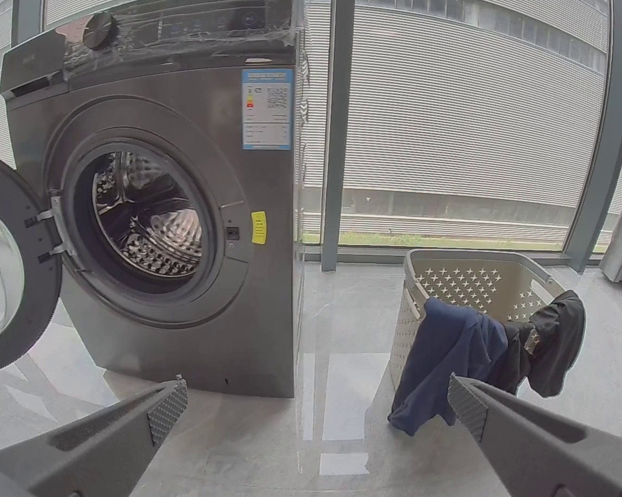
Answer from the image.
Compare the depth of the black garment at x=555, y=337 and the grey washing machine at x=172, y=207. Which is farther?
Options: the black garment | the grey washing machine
the grey washing machine
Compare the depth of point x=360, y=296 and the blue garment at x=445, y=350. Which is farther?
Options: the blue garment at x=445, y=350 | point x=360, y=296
point x=360, y=296
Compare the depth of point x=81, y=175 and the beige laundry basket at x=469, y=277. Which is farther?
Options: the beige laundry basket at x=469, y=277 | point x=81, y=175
the beige laundry basket at x=469, y=277
